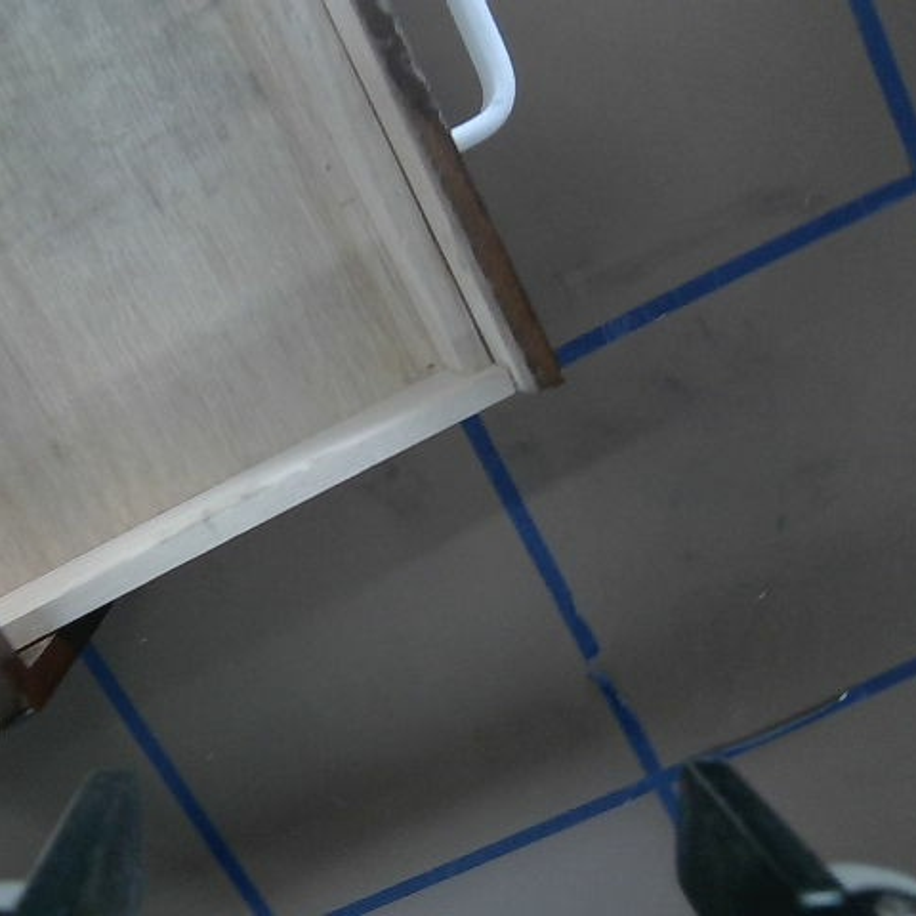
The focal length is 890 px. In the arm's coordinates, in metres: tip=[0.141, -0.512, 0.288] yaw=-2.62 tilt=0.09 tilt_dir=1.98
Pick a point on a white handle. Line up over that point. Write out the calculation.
White handle: pixel (481, 39)
Going straight down, the gripper lands at: (369, 467)
Offset right in the image ~ 0.035 m
Offset up in the image ~ 0.163 m
Image right, in the arm's axes = (cos(yaw), sin(yaw)) = (cos(-2.62), sin(-2.62)) = (-0.867, -0.498)
Image up, in the arm's axes = (-sin(yaw), cos(yaw)) = (0.498, -0.867)
Move = offset right * image right + offset up * image up = 0.035 * (-0.867, -0.498) + 0.163 * (0.498, -0.867) = (0.051, -0.159) m
Goal = tip + move = (0.141, -0.512) + (0.051, -0.159) = (0.192, -0.671) m
Distance to move = sqrt(0.051**2 + (-0.159)**2) = 0.167 m
Lined up before moving (within 0.02 m)? 0.167 >= 0.02, so no
